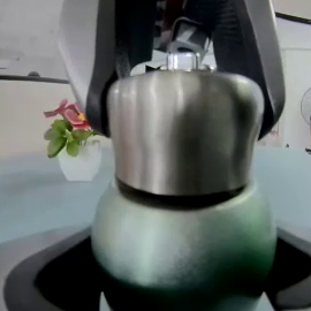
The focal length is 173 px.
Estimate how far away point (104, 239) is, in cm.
7.1
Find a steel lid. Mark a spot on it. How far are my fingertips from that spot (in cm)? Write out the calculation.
Where the fingertips would meet: at (185, 218), depth: about 11.0 cm
Steel lid: at (184, 134), depth: about 6.0 cm
Forward = object depth - fingertip depth = 6.0 - 11.0 = -5.0 cm
Right of the fingertips: about -0.4 cm
Down from the fingertips: about -5.5 cm
Total distance = sqrt(forward^2 + right^2 + down^2) = sqrt((-5.0)^2 + (-0.4)^2 + (-5.5)^2) = 7.4 cm
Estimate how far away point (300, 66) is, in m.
2.862
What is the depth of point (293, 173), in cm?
33.7
